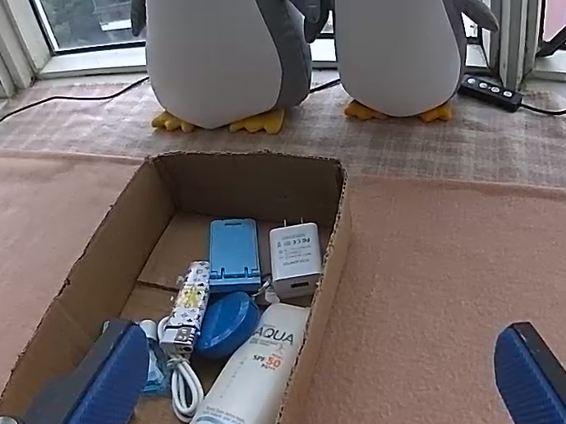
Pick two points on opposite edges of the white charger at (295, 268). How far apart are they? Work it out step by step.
Physical size ≈ 5.1 cm
Opposite edges: (295, 225), (296, 298)
Size in the image = √((296 − 295)² + (298 − 225)²) = 73 px
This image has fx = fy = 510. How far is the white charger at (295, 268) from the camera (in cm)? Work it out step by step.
Depth = focal length × physical size ÷ size in the image = 510 × 5.1 ÷ 73 = 35.6 cm
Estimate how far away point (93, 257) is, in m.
0.334
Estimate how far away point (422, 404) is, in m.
0.283
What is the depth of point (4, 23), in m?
0.629
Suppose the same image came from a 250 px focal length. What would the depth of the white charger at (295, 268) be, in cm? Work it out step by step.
Depth = focal length × physical size ÷ size in the image = 250 × 5.1 ÷ 73 = 17.5 cm
